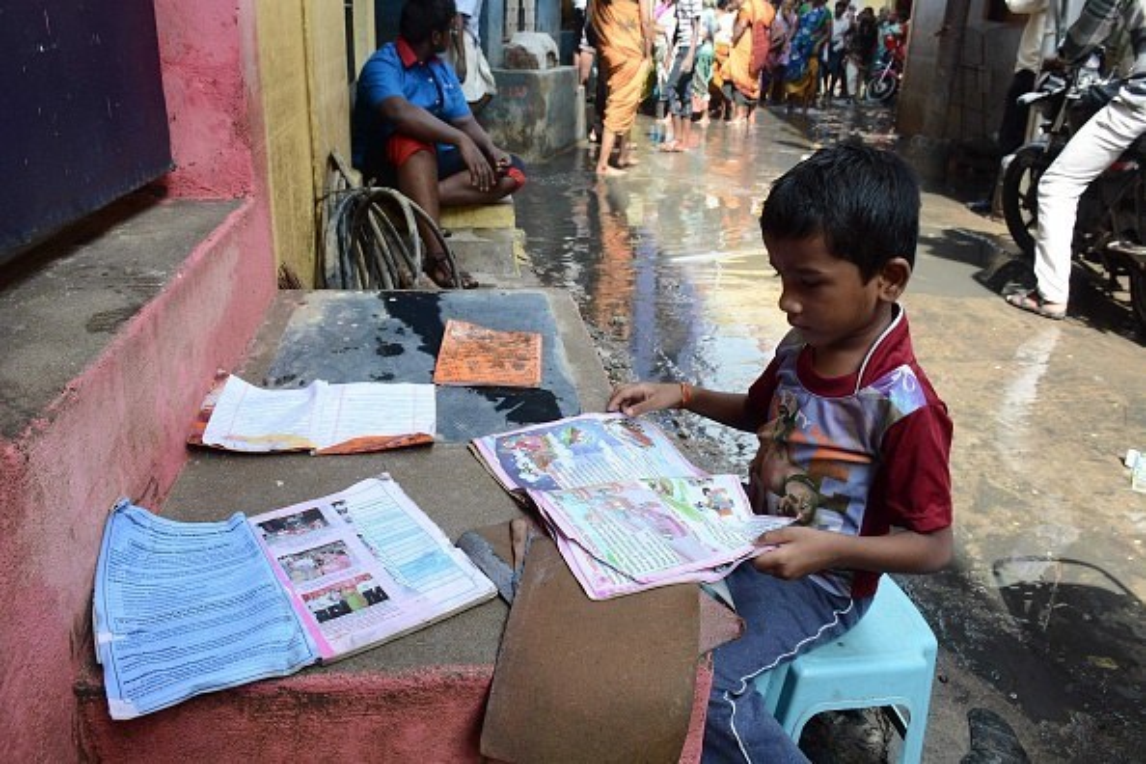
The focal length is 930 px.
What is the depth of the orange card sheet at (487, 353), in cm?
243.4
